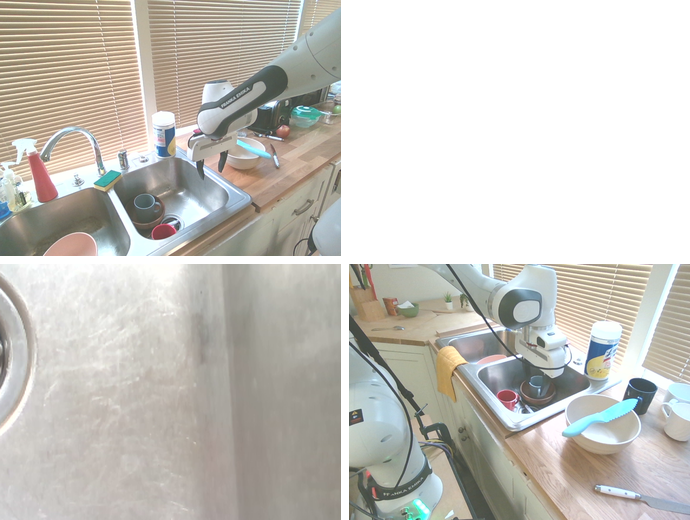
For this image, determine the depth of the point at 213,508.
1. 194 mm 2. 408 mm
2. 408 mm
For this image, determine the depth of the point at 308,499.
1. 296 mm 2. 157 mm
1. 296 mm
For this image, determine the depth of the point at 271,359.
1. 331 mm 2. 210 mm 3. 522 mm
1. 331 mm
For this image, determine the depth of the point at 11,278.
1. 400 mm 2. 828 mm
1. 400 mm
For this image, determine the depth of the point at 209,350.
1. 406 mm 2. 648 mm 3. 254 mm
1. 406 mm
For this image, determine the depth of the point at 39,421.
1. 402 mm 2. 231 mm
1. 402 mm
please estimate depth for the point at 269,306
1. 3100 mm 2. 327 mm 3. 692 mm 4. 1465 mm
2. 327 mm
